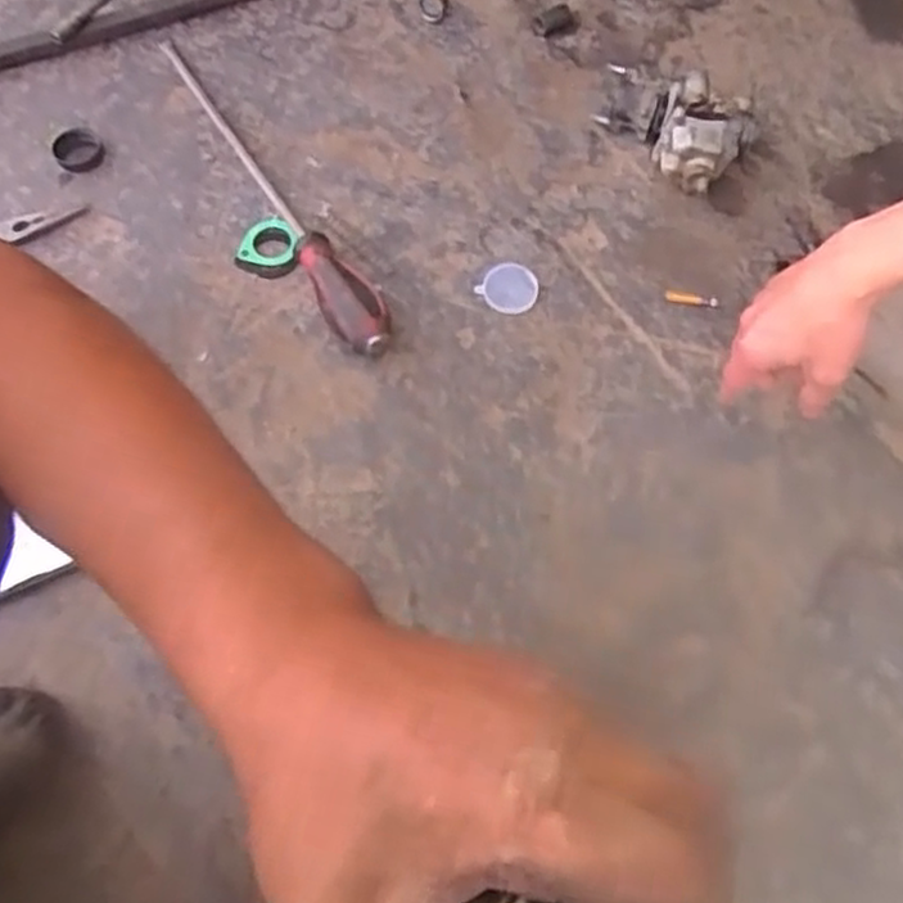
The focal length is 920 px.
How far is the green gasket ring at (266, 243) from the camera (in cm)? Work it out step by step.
Edges: (235, 251), (297, 251)
Actual span parallel to the image plane ≈ 5.3 cm
Span in the image = 297 - 235 = 62 px
Distance = focal length × actual span / span in the image = 920 × 5.3 / 62 = 78.6 cm
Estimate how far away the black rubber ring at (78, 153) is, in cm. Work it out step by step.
Edges: (50, 150), (106, 150)
Actual span parallel to the image plane ≈ 4.9 cm
Span in the image = 106 - 50 = 56 px
Distance = focal length × actual span / span in the image = 920 × 4.9 / 56 = 80.5 cm
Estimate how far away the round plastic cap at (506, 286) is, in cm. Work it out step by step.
Edges: (473, 289), (539, 289)
Actual span parallel to the image plane ≈ 5.5 cm
Span in the image = 539 - 473 = 66 px
Distance = focal length × actual span / span in the image = 920 × 5.5 / 66 = 76.7 cm
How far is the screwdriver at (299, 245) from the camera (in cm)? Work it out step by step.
Edges: (160, 46), (392, 330)
Actual span parallel to the image plane ≈ 31.2 cm
Span in the image = √((392 - 160)² + (330 - 46)²) = 367 px
Distance = focal length × actual span / span in the image = 920 × 31.2 / 367 = 78.2 cm
